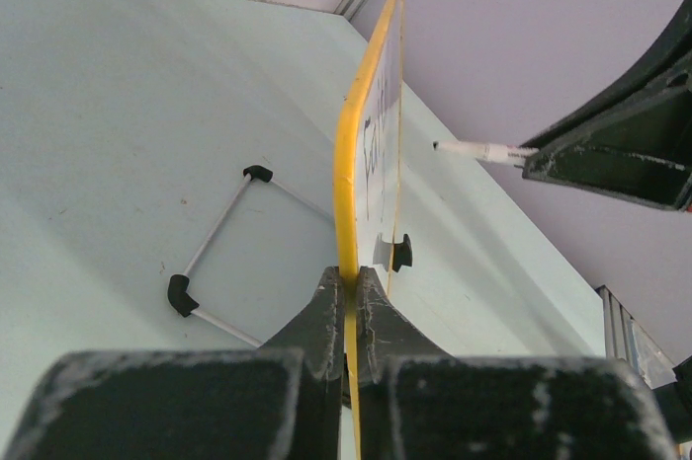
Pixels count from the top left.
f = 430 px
- tool tip to the white marker at x=490, y=153: 13.3 centimetres
